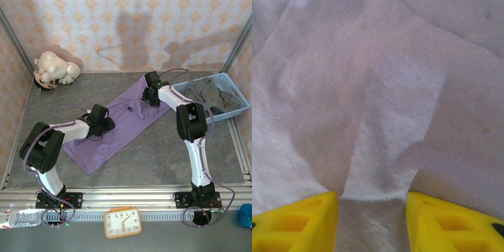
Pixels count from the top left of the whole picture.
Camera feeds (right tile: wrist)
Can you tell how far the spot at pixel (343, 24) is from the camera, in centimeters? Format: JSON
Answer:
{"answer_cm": 9.9}
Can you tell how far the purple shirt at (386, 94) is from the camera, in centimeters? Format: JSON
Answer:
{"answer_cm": 9.6}
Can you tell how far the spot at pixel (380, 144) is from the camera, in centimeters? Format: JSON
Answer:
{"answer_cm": 9.9}
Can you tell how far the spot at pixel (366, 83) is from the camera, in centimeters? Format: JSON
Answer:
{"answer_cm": 9.8}
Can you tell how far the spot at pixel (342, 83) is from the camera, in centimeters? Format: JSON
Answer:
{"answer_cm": 10.2}
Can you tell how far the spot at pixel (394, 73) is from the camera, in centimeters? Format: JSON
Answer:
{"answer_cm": 9.4}
